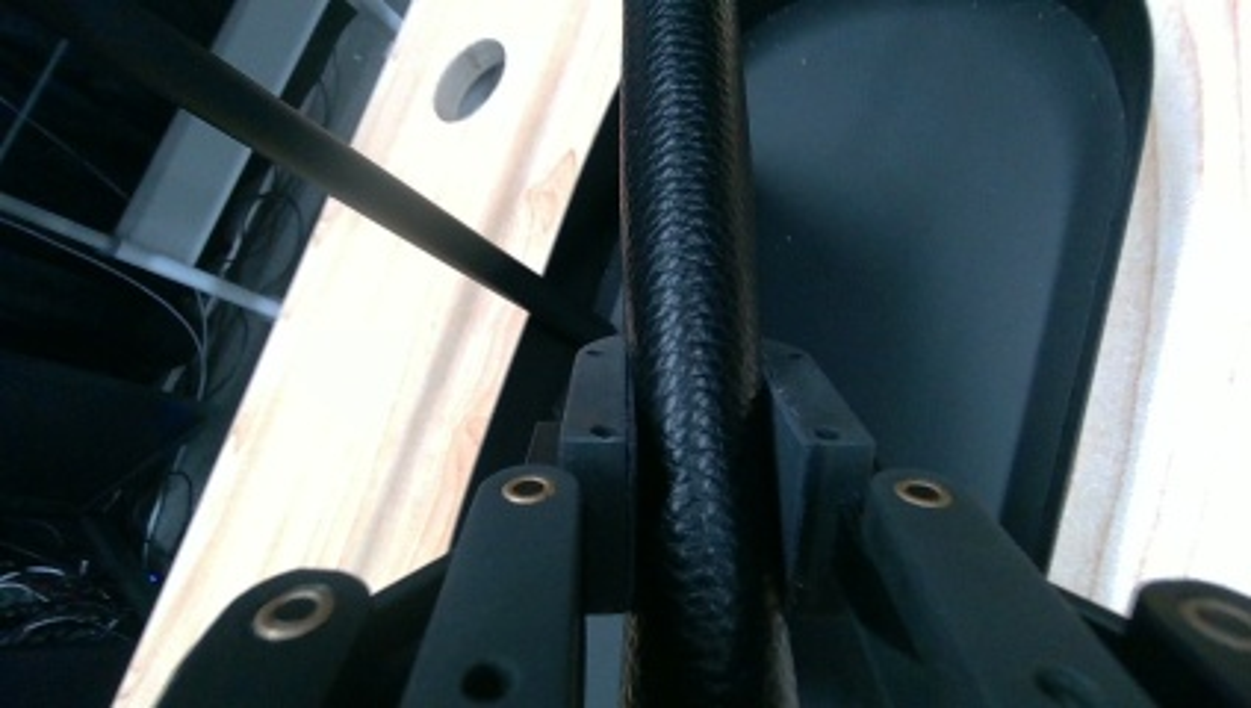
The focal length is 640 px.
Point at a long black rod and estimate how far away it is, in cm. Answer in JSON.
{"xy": [181, 69], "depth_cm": 11.9}
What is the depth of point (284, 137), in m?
0.13
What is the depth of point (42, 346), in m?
1.43
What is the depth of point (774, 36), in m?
0.24
